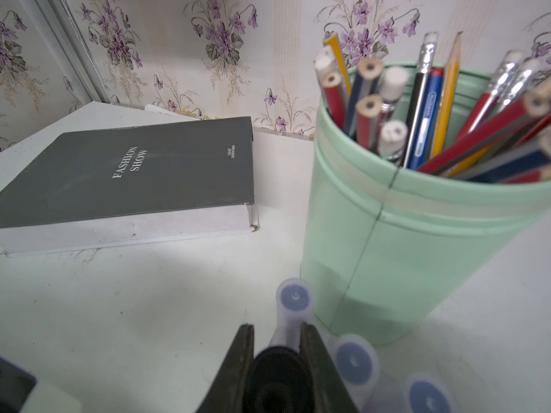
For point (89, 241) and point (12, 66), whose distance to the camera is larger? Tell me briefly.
Of point (89, 241) and point (12, 66), the camera is farther from point (12, 66).
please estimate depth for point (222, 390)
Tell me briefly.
Point (222, 390) has a depth from the camera of 6.2 cm.
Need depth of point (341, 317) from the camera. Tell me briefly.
The distance from the camera to point (341, 317) is 15.8 cm.
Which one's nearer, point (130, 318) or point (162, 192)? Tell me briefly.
Of point (162, 192) and point (130, 318), the one nearer the lens is point (130, 318).
